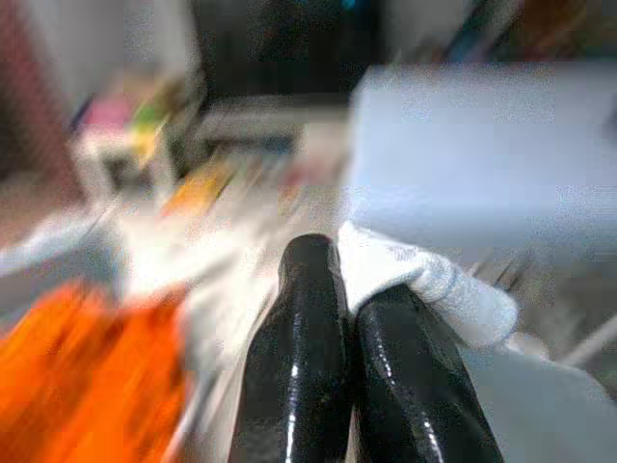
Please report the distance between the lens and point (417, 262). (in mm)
The range from the camera to point (417, 262) is 71 mm.

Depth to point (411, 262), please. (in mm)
Point (411, 262) is at a depth of 71 mm.

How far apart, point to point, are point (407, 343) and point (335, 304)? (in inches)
Going straight from point (407, 343) to point (335, 304) covers 0.6 in.

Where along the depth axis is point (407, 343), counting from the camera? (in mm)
Point (407, 343) has a depth from the camera of 58 mm.

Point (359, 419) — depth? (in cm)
The depth of point (359, 419) is 6.2 cm.

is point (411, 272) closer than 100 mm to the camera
Yes.

